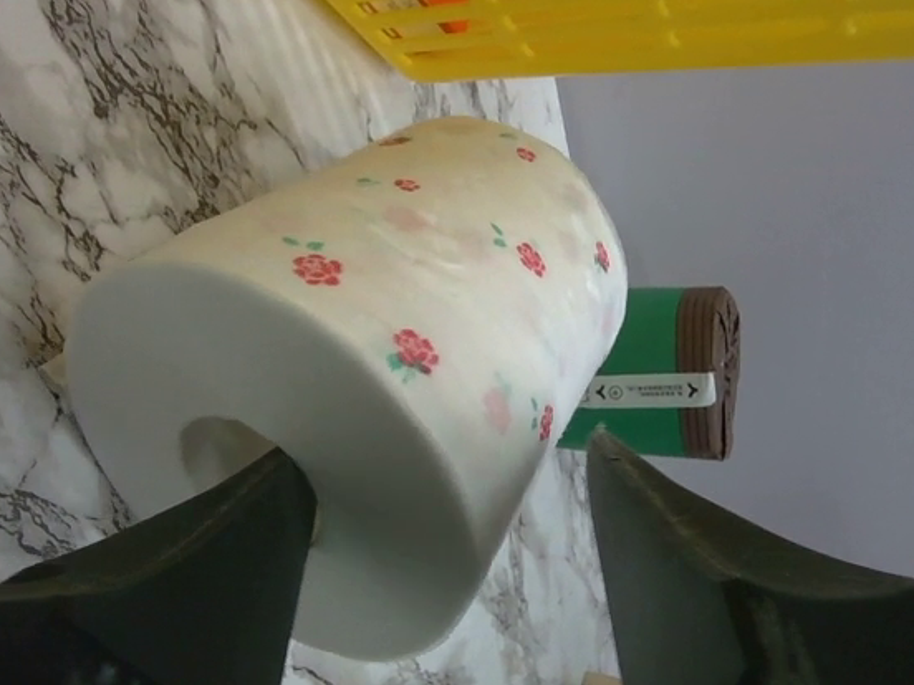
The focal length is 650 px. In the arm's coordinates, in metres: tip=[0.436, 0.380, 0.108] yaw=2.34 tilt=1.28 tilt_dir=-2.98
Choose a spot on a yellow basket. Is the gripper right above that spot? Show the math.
Yellow basket: at (441, 20)
Going straight down, the gripper lands at: (449, 449)
Offset right in the image ≈ 0.055 m
Offset up in the image ≈ 0.137 m
Image right, in the arm's axes = (cos(yaw), sin(yaw)) = (cos(2.34), sin(2.34)) = (-0.696, 0.718)
Image up, in the arm's axes = (-sin(yaw), cos(yaw)) = (-0.718, -0.696)
Move = offset right * image right + offset up * image up = 0.055 * (-0.696, 0.718) + 0.137 * (-0.718, -0.696) = (-0.137, -0.056) m
Target = tip + move = (0.436, 0.380) + (-0.137, -0.056) = (0.299, 0.324) m
Length of the move = sqrt((-0.137)^2 + (-0.056)^2) = 0.148 m
Lined up (within 0.02 m)? 0.148 >= 0.02, so no
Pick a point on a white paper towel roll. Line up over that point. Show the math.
White paper towel roll: at (403, 318)
Going straight down, the gripper lands at: (449, 449)
Offset right in the image ≈ -0.034 m
Offset up in the image ≈ 0.026 m
Image right, in the arm's axes = (cos(yaw), sin(yaw)) = (cos(2.34), sin(2.34)) = (-0.696, 0.718)
Image up, in the arm's axes = (-sin(yaw), cos(yaw)) = (-0.718, -0.696)
Move = offset right * image right + offset up * image up = -0.034 * (-0.696, 0.718) + 0.026 * (-0.718, -0.696) = (0.005, -0.043) m
Target = tip + move = (0.436, 0.380) + (0.005, -0.043) = (0.441, 0.337) m
Length of the move = sqrt(0.005^2 + (-0.043)^2) = 0.043 m
Lined up before moving (within 0.02 m)? 0.043 >= 0.02, so no
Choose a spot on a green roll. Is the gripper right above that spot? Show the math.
Green roll: at (661, 392)
Going straight down, the gripper lands at: (449, 449)
Offset right in the image ≈ 0.249 m
Offset up in the image ≈ 0.008 m
Image right, in the arm's axes = (cos(yaw), sin(yaw)) = (cos(2.34), sin(2.34)) = (-0.696, 0.718)
Image up, in the arm's axes = (-sin(yaw), cos(yaw)) = (-0.718, -0.696)
Move = offset right * image right + offset up * image up = 0.249 * (-0.696, 0.718) + 0.008 * (-0.718, -0.696) = (-0.179, 0.173) m
Target = tip + move = (0.436, 0.380) + (-0.179, 0.173) = (0.257, 0.553) m
Length of the move = sqrt((-0.179)^2 + 0.173^2) = 0.249 m
Lined up (within 0.02 m)? 0.249 >= 0.02, so no
